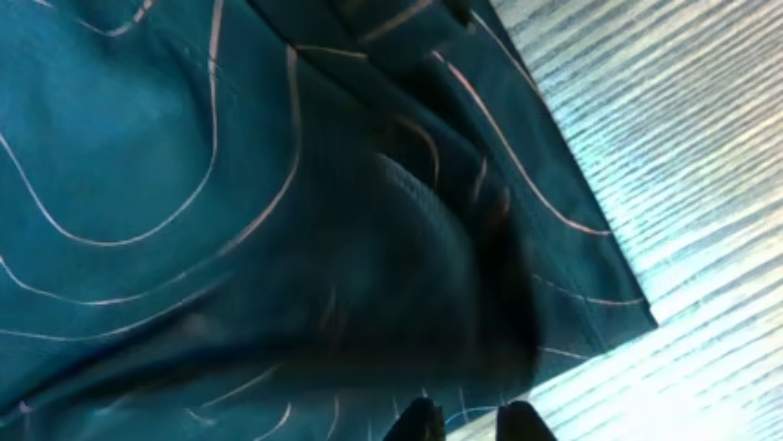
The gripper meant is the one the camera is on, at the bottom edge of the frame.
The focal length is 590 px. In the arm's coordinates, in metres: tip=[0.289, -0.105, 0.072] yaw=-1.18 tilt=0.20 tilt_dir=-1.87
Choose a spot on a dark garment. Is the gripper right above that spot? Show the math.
Dark garment: at (248, 225)
Where the gripper would land: (428, 206)
Error right in the image ~ -0.046 m
Error up in the image ~ -0.002 m
Image right, in the arm's axes = (cos(yaw), sin(yaw)) = (cos(-1.18), sin(-1.18)) = (0.381, -0.925)
Image up, in the arm's axes = (-sin(yaw), cos(yaw)) = (0.925, 0.381)
Move = error right * image right + error up * image up = -0.046 * (0.381, -0.925) + (-0.002) * (0.925, 0.381) = (-0.019, 0.042) m
Goal = tip + move = (0.289, -0.105) + (-0.019, 0.042) = (0.270, -0.063) m
Length of the move = sqrt((-0.019)**2 + 0.042**2) = 0.046 m
Lined up (within 0.02 m)? 0.046 >= 0.02, so no
